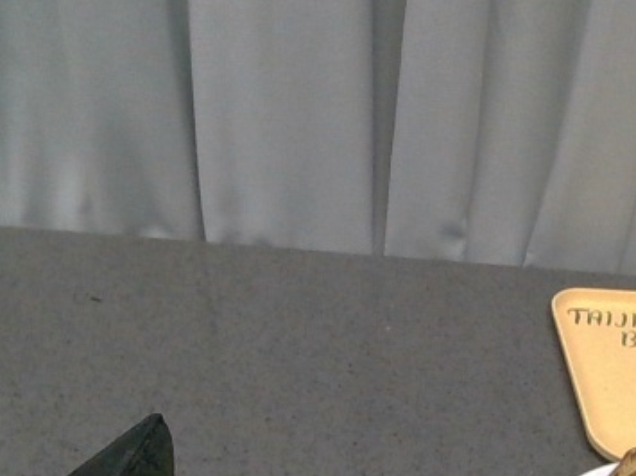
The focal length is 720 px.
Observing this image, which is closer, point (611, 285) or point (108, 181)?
point (611, 285)

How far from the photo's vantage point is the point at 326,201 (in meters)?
0.712

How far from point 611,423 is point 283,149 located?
38.3cm

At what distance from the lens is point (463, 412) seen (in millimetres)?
514

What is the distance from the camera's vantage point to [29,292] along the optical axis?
0.673 metres

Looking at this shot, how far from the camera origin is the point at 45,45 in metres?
0.700

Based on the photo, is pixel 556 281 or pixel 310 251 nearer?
pixel 556 281

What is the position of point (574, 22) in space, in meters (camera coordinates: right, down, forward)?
(0.215, -0.181, 0.597)

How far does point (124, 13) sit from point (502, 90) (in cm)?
33.1

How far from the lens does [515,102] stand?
63.5 cm

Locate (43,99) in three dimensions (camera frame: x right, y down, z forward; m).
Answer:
(-0.258, -0.130, 0.728)

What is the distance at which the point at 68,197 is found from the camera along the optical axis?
2.538ft

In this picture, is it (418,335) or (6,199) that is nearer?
(418,335)

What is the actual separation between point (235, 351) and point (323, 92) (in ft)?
0.801

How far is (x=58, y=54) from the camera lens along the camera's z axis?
701 mm

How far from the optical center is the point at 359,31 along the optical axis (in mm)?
627

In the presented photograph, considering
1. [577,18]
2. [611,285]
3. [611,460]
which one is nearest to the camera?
[611,460]

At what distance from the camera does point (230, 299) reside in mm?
657

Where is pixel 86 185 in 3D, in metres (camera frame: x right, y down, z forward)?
(-0.229, -0.051, 0.754)

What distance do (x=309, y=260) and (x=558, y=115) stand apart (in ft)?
0.900

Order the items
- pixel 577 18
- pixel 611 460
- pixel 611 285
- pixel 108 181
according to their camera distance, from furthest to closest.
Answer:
pixel 108 181
pixel 611 285
pixel 577 18
pixel 611 460

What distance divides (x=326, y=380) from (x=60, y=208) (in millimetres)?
383

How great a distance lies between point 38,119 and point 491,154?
17.25 inches
